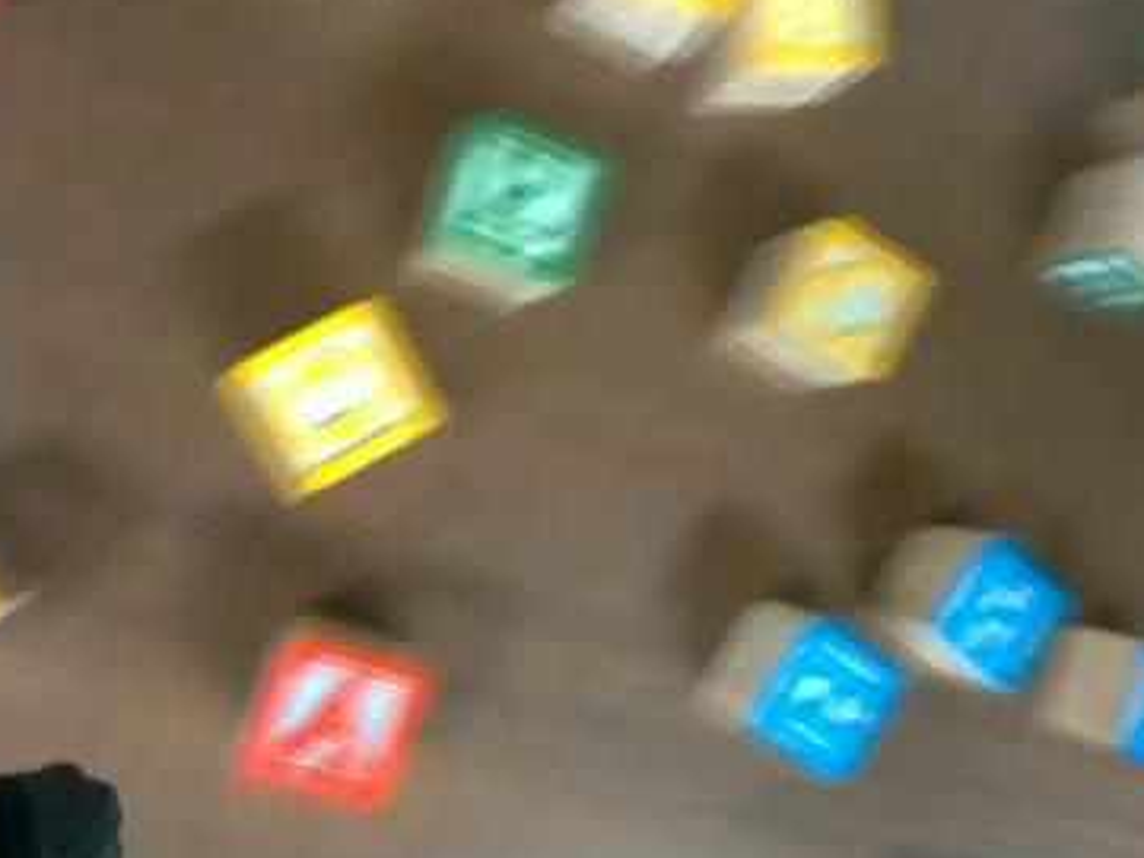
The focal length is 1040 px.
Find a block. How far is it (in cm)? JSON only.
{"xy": [332, 401], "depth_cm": 21.3}
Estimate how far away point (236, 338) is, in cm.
23.6
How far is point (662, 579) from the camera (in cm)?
26.7
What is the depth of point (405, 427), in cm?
21.7
